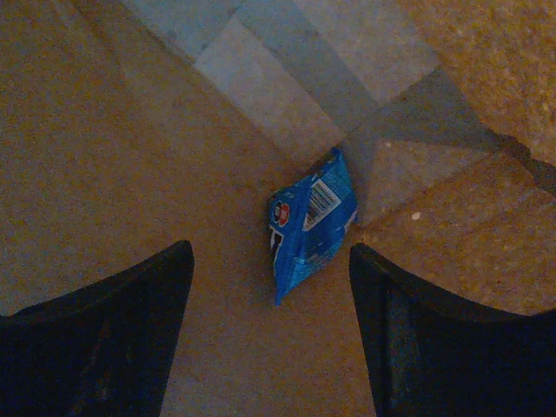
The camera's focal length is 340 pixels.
Q1. Should the TCP slide left or right to align with the blue snack packet @ (310,223)? Reply in plain English.
A1. The blue snack packet @ (310,223) lies to the gripper's right.

Q2. Distance the end effector must still advance to draw level with the blue snack packet @ (310,223)? Reply in plain English.
A2. To be level with the blue snack packet @ (310,223), the gripper must still advance 6.5 centimetres.

